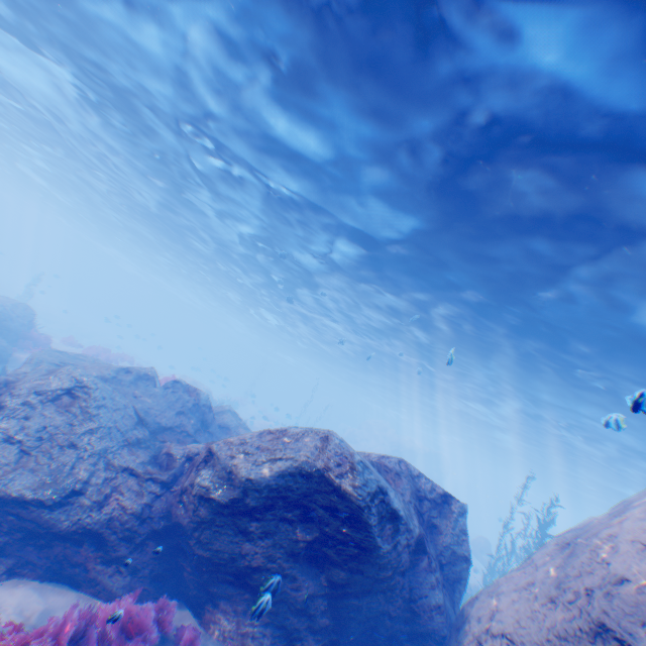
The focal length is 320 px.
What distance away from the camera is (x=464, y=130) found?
7496 millimetres

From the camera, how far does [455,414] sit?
34.6 metres

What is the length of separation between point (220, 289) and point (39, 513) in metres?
34.3

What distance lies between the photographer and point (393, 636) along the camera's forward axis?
645cm

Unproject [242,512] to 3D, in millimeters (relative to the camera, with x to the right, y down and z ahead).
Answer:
(-1502, 3543, 6047)

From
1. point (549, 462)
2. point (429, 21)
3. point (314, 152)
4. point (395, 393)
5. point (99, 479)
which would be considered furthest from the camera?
point (395, 393)

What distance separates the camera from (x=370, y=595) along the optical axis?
5.99 metres

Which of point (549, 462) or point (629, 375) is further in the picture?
point (549, 462)

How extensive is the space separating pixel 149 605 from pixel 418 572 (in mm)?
4902

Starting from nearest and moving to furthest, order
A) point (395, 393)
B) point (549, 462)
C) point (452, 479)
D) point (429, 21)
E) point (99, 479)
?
1. point (429, 21)
2. point (99, 479)
3. point (549, 462)
4. point (395, 393)
5. point (452, 479)

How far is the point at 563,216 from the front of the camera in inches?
321

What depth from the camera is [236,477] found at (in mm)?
6285

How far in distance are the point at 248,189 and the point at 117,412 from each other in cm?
1082

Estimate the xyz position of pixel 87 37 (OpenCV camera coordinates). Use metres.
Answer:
(-8.17, -9.89, 11.20)

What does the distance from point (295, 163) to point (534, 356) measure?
1363cm

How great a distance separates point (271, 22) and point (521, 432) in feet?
105

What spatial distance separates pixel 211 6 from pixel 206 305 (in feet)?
179

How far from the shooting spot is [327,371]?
56.1 metres

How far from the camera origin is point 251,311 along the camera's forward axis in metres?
41.4

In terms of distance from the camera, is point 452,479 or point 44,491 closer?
point 44,491

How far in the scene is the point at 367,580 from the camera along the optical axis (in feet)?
19.3

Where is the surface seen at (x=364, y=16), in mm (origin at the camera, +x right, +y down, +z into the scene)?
(841, -6154, 6488)

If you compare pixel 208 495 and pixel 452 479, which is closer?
pixel 208 495
